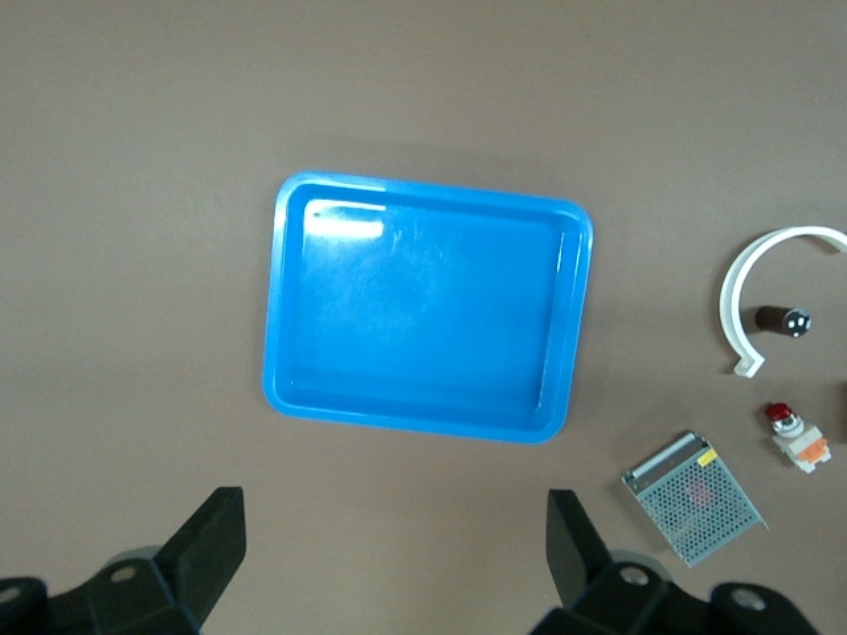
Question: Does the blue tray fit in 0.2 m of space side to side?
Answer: no

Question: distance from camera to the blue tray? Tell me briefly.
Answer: It's about 0.57 m away.

